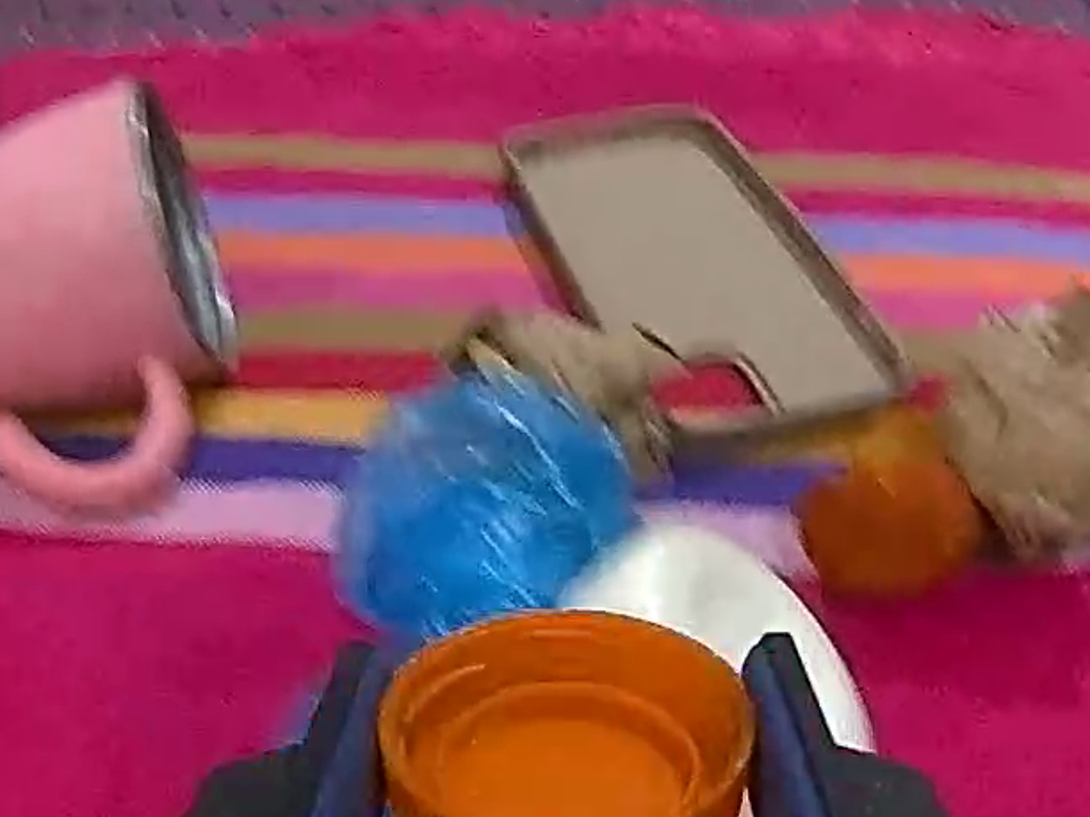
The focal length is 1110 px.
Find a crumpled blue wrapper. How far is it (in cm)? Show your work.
Location: (467, 499)
Edges: (337, 574), (613, 436)
Size in the image = √((613 - 337)² + (574 - 436)²) = 309 px
Actual size ≈ 5.4 cm
Depth = focal length × actual size / size in the image = 1110 × 5.4 / 309 = 19.4 cm
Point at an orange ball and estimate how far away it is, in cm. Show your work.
Location: (894, 517)
Edges: (805, 550), (960, 472)
Size in the image = √((960 - 805)² + (550 - 472)²) = 174 px
Actual size ≈ 3.5 cm
Depth = focal length × actual size / size in the image = 1110 × 3.5 / 174 = 22.3 cm
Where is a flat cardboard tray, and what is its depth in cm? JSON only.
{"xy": [690, 250], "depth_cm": 31.3}
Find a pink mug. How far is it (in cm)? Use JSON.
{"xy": [66, 303], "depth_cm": 22.9}
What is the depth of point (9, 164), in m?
0.230
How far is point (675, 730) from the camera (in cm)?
11.2
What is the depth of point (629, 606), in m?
0.162
